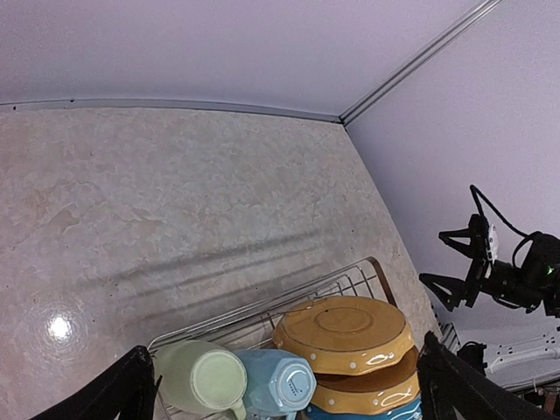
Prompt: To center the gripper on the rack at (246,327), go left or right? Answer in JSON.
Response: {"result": "left"}

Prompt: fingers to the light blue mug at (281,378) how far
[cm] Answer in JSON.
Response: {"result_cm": 21.3}

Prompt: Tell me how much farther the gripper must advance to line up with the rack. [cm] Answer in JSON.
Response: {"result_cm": 24.7}

